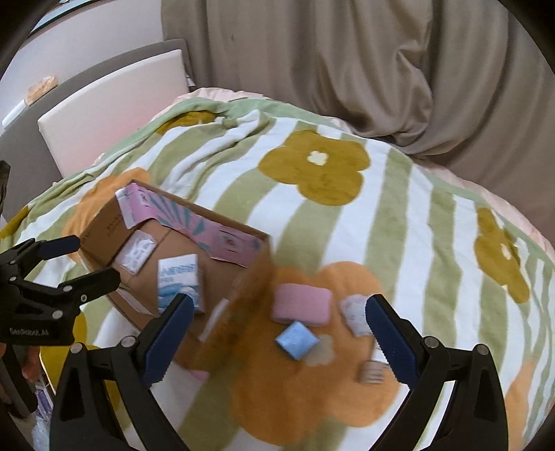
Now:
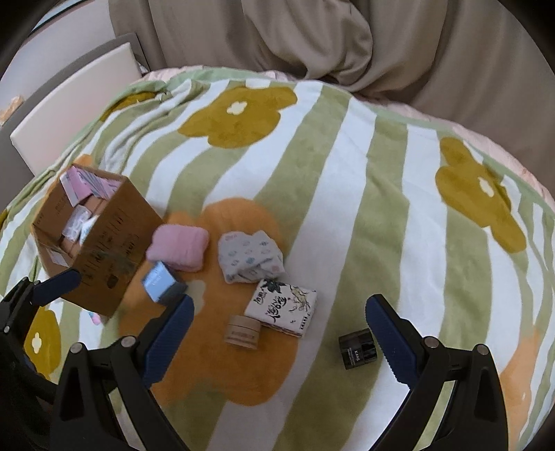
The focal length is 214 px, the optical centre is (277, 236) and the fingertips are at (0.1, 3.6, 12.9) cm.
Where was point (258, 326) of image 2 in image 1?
[383, 367]
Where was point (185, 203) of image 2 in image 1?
[298, 260]
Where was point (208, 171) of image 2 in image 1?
[316, 229]
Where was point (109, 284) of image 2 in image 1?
[230, 341]
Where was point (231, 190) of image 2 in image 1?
[342, 252]
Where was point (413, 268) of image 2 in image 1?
[462, 319]
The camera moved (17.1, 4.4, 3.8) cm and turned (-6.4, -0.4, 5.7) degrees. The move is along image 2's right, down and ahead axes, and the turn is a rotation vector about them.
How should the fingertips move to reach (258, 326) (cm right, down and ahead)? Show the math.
Same point in image 1: (383, 367)
Lens distortion: too large to triangulate
Depth by eye ≈ 18.7 cm
Right of the camera ≈ -1.8 cm
Down from the camera ≈ 8.4 cm
Offset = (right, down, depth) - fingertips = (-1.8, 8.4, 18.7) - (0.1, 3.6, 12.9) = (-1.9, 4.8, 5.8) cm
Would the fingertips close on that exact spot? no
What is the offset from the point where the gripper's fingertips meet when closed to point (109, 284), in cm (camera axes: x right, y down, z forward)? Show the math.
Same point in image 1: (230, 341)
Lens distortion: too large to triangulate
Depth by eye ≈ 20.6 cm
Right of the camera ≈ -21.4 cm
Down from the camera ≈ 6.1 cm
Offset = (right, down, depth) - fingertips = (-21.4, 6.1, 20.6) - (0.1, 3.6, 12.9) = (-21.5, 2.5, 7.7) cm
Would the fingertips close on that exact spot? no
